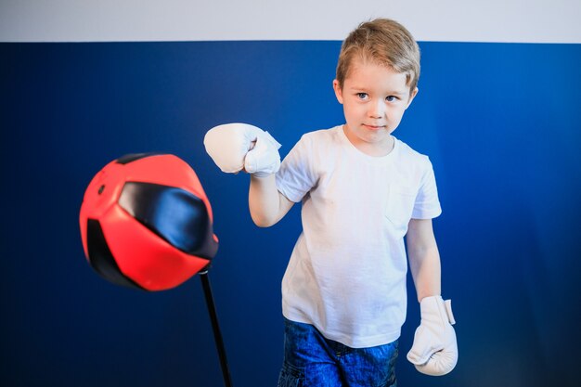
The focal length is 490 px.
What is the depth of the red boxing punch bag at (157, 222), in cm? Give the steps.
Opposite edges: (78, 222), (212, 222)
Physical size ≈ 17.4 cm
Apparent size = 212 - 78 = 134 px
Depth = focal length * physical size / apparent size = 490 * 17.4 / 134 = 63.6 cm
